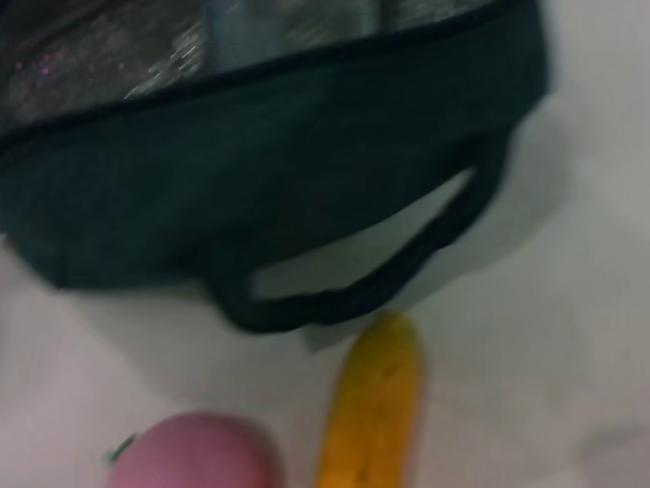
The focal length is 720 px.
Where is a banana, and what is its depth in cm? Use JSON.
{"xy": [371, 415], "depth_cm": 29.5}
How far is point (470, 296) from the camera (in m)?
0.342
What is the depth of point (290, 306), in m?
0.293
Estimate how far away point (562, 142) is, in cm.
39.3
